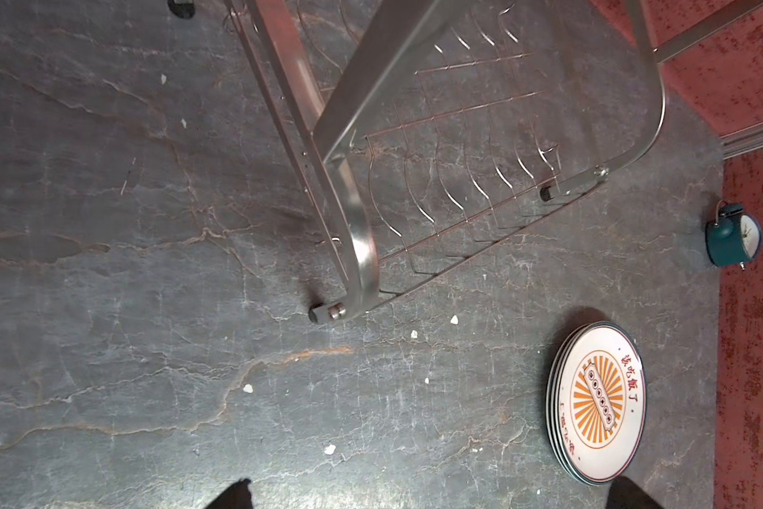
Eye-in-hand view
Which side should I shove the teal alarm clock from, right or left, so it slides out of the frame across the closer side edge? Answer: Left
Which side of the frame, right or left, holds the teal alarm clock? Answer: Right
